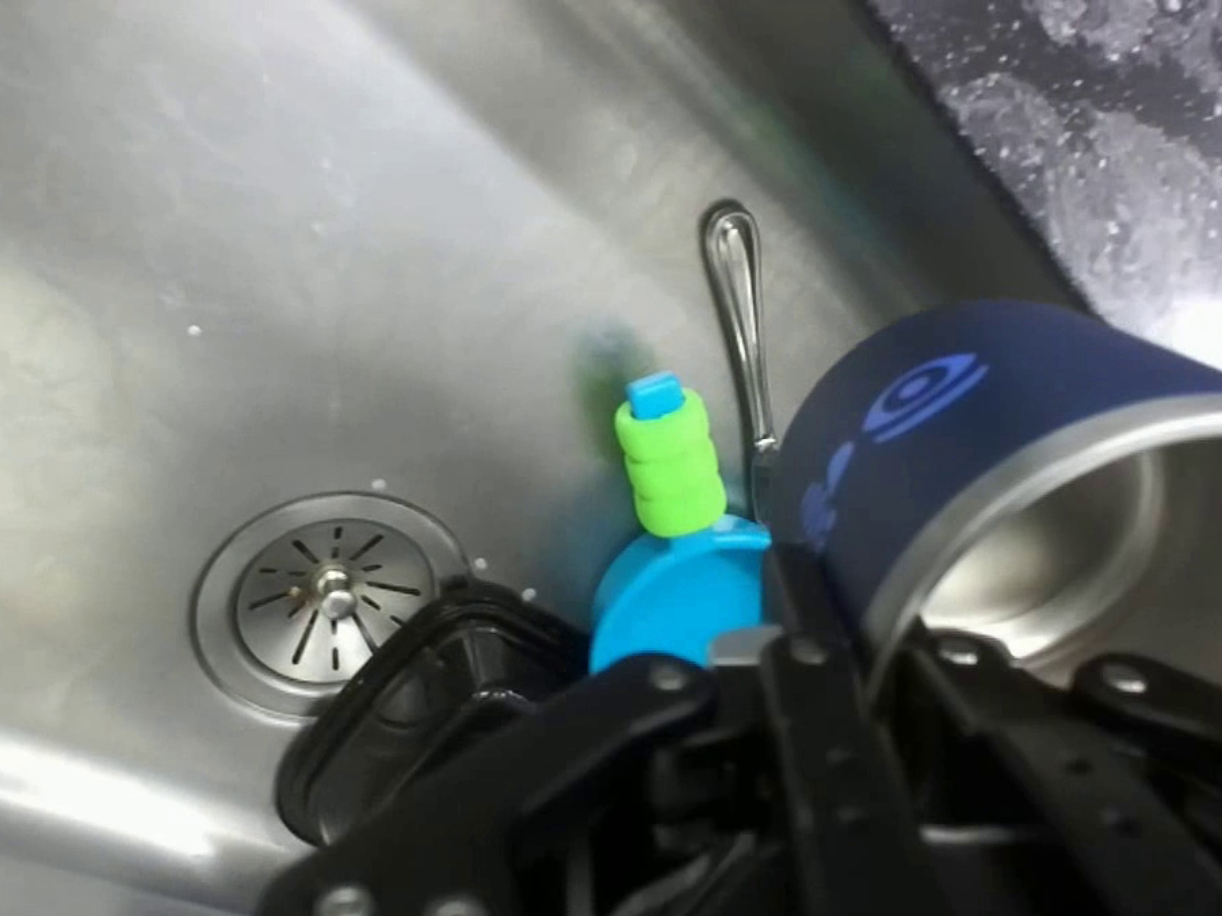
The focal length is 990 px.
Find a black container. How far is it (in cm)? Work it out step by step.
Pixel: (438, 693)
Edges: (275, 787), (542, 610)
Size in the image = √((542 - 275)² + (787 - 610)²) = 320 px
Physical size ≈ 13.8 cm
Distance from the camera = focal length × physical size / size in the image = 990 × 13.8 / 320 = 42.7 cm
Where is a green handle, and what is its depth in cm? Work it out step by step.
Pixel: (673, 466)
Edges: (629, 475), (716, 453)
Size in the image = √((716 - 629)² + (475 - 453)²) = 90 px
Physical size ≈ 3.4 cm
Distance from the camera = focal length × physical size / size in the image = 990 × 3.4 / 90 = 37.4 cm
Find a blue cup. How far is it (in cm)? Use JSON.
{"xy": [673, 594], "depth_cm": 44.4}
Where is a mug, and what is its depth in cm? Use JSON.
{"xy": [991, 393], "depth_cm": 13.9}
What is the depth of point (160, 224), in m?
0.317
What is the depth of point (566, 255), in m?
0.368
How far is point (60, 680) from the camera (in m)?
0.380
